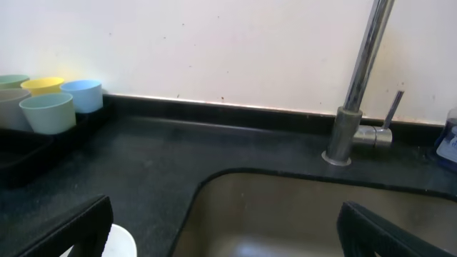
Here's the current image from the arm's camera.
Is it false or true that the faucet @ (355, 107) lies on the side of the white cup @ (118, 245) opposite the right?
false

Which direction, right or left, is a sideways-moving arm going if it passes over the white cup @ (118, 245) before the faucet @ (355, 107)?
right

